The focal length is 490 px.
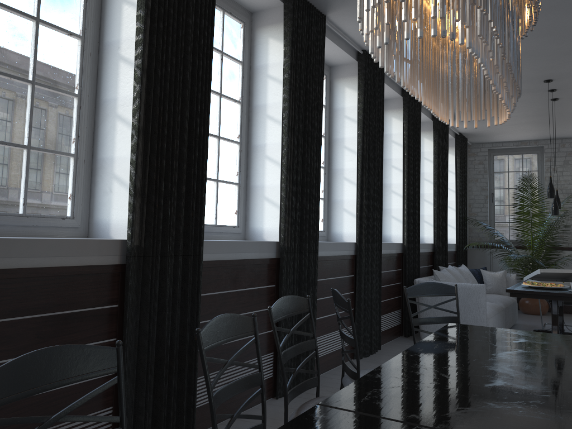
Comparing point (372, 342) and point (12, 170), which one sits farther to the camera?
point (372, 342)

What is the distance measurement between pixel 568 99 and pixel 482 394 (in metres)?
6.59

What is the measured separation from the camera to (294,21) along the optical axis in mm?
4100

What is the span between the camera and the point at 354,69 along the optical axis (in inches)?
216

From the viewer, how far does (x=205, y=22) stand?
315 cm

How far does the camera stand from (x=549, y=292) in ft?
18.5

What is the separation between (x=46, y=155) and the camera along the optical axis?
267cm

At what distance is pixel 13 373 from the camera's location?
45.6 inches

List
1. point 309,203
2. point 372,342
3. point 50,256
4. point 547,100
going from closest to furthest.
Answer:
point 50,256 < point 309,203 < point 372,342 < point 547,100

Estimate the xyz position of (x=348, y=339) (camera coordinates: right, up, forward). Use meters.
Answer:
(0.34, -0.80, 2.74)

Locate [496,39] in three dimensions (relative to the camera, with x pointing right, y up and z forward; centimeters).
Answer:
(57, 42, 134)

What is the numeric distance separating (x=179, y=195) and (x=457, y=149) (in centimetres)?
754

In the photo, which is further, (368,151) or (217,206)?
(368,151)

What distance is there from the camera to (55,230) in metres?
2.69

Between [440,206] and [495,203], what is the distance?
2.89 metres

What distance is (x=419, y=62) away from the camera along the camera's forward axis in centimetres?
158

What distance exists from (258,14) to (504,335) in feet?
10.3

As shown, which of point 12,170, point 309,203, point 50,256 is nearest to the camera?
point 50,256

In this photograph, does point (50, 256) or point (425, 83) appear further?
point (50, 256)

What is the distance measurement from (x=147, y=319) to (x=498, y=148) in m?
9.31

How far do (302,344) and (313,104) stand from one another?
7.95 ft

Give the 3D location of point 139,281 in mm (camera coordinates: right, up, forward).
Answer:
(-786, -469, 2663)

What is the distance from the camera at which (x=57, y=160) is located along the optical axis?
8.96ft
